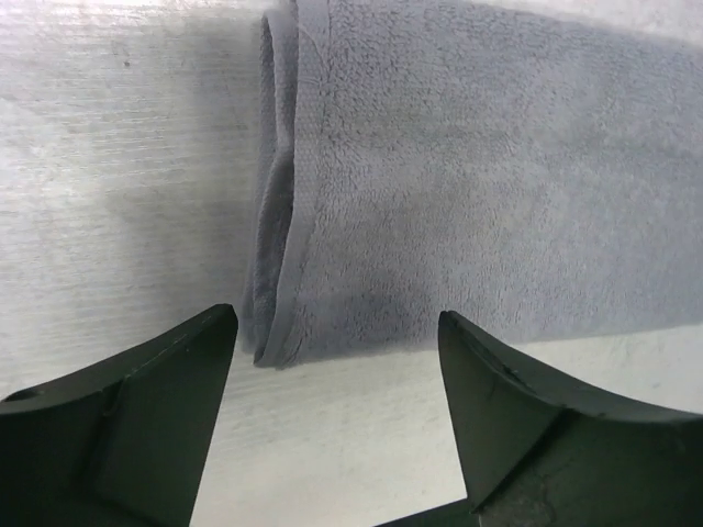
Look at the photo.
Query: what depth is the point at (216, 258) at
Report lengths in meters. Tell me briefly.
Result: The point at (216, 258) has a depth from the camera of 0.151m.
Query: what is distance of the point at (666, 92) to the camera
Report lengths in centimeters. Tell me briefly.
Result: In camera coordinates, the point at (666, 92) has a depth of 17.1cm.
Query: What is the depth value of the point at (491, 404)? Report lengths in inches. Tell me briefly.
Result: The point at (491, 404) lies at roughly 3.8in from the camera.
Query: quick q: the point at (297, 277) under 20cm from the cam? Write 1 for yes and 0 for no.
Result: 1
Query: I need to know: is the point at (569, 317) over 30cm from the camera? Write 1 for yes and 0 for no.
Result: 0
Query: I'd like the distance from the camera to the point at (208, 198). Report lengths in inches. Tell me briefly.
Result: The point at (208, 198) appears at a camera distance of 5.6in.
